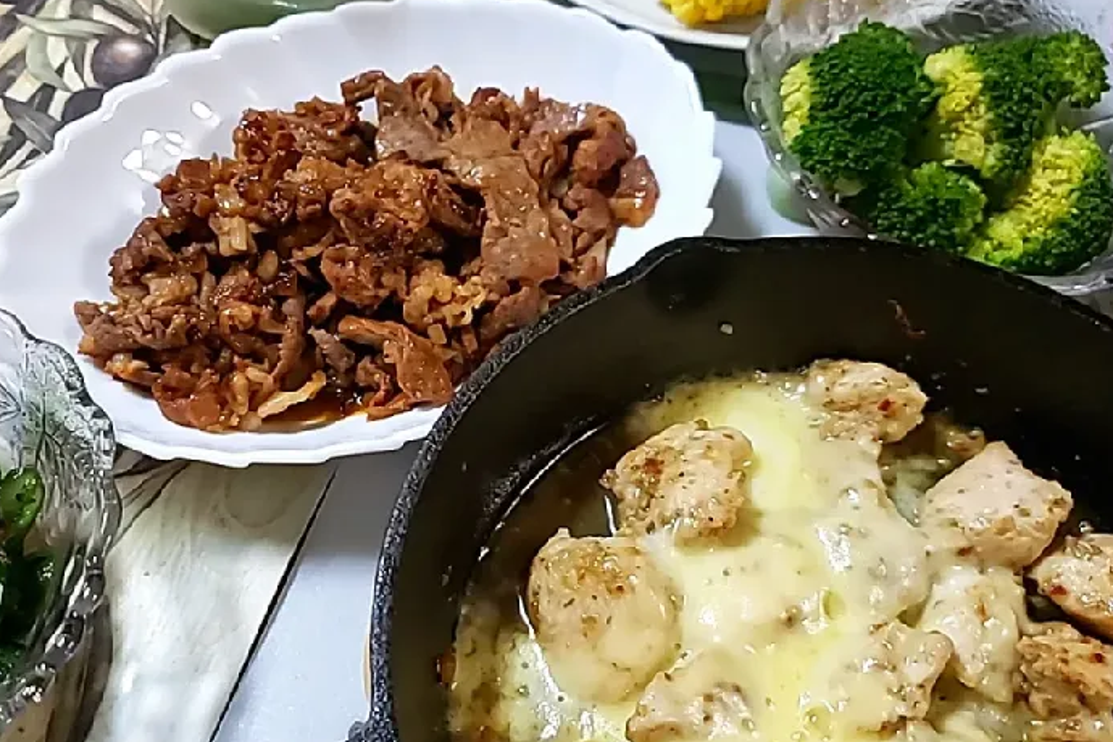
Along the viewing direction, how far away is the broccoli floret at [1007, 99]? 67.4 centimetres
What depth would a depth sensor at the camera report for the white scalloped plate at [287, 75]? 73.2 centimetres
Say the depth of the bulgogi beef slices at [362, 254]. 66.5 centimetres
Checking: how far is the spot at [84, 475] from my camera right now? 60.9 centimetres
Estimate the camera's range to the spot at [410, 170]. 67.4 centimetres
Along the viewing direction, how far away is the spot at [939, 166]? 68.1 centimetres
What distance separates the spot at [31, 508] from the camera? 60.6 centimetres
